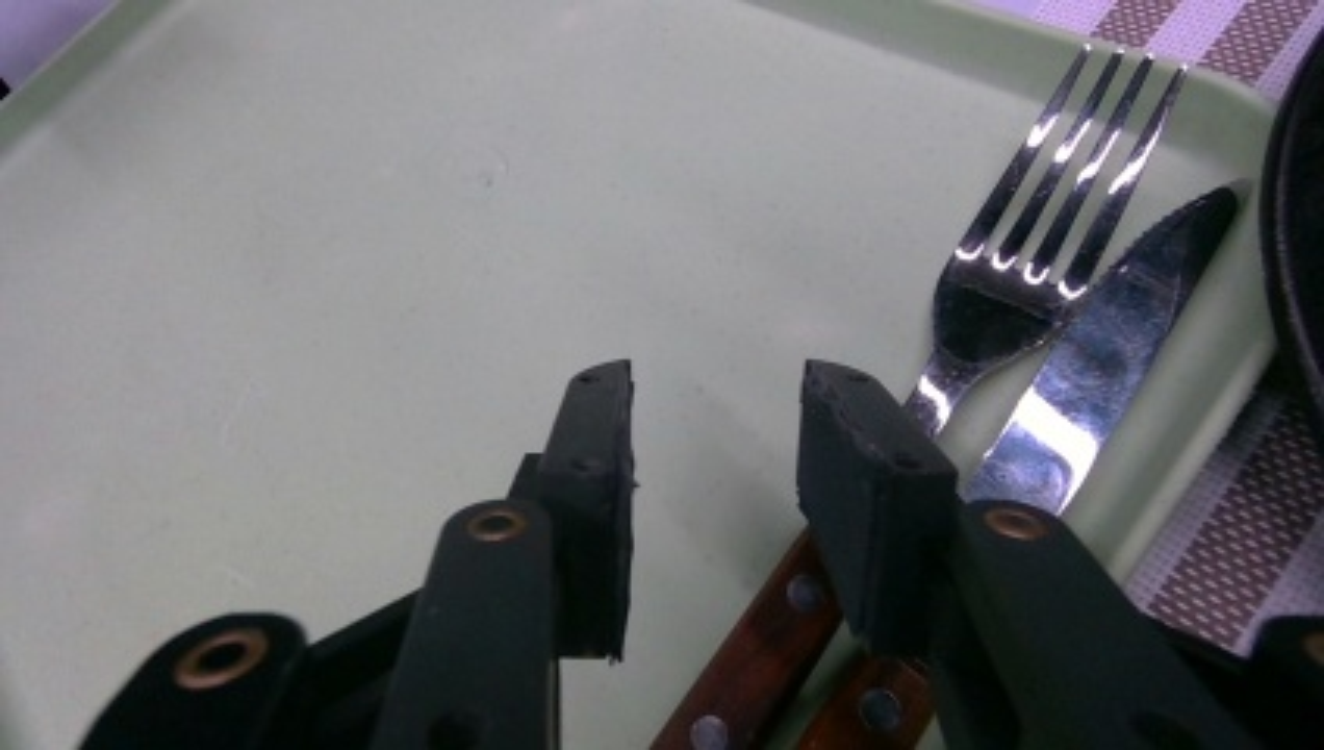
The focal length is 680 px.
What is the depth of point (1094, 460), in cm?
11.2
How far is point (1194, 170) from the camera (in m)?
0.129
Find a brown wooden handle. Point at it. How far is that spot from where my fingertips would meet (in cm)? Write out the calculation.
Where the fingertips would meet: pixel (714, 413), depth ≈ 11.2 cm
Brown wooden handle: pixel (775, 645), depth ≈ 10.4 cm
Forward = object depth − fingertip depth = 10.4 − 11.2 = -0.8 cm
Right of the fingertips ≈ 0.9 cm
Down from the fingertips ≈ 3.5 cm
Straight-line distance = √(forward² + right² + down²) = √((-0.8)² + 0.9² + 3.5²) = 3.7 cm
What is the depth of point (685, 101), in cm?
17.6
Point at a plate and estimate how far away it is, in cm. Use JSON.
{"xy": [360, 214], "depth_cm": 19.5}
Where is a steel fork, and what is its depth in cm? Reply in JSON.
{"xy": [1003, 304], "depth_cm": 12.9}
